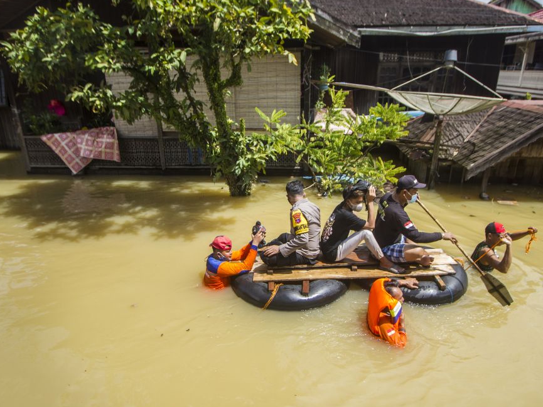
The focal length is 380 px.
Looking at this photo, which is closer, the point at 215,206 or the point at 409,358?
the point at 409,358

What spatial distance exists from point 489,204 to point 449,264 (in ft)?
13.8

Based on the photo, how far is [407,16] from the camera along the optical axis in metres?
12.2

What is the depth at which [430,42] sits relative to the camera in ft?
42.3

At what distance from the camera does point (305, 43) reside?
9.04 m

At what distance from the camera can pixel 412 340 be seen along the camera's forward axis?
4418 millimetres

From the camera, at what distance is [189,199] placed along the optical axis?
9181mm

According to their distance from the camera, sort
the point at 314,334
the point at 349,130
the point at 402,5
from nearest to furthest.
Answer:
the point at 314,334 < the point at 349,130 < the point at 402,5

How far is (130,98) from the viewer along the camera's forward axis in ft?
23.6

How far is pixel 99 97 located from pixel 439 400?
7.07 m

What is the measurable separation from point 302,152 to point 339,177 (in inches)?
39.1

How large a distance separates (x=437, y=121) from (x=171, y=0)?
642 cm

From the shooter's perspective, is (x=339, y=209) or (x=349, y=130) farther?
(x=349, y=130)

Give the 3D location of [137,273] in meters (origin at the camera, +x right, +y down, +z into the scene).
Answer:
(-2.09, 1.09, 6.03)

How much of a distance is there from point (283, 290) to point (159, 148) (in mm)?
7320

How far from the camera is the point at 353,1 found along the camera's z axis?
13.0 m

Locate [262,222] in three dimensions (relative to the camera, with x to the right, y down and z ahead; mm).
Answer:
(-163, 395, 7621)

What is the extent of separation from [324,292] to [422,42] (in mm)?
11349

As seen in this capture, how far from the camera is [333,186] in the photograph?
834 centimetres

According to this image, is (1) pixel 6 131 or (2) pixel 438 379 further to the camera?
(1) pixel 6 131

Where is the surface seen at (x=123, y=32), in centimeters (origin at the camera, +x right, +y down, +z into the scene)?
(-273, -316, 728)

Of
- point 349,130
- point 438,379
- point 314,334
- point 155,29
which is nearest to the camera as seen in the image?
point 438,379

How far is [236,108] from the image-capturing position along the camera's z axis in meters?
10.5
